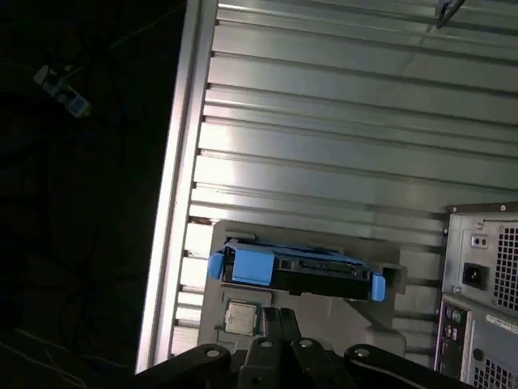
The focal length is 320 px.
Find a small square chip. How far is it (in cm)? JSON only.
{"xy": [239, 318], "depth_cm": 34.7}
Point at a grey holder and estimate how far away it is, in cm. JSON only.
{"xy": [324, 238], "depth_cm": 37.1}
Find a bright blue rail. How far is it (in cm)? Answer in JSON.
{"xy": [252, 264], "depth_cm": 21.3}
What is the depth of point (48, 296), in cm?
115.0
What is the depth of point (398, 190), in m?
0.379
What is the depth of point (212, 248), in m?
0.364
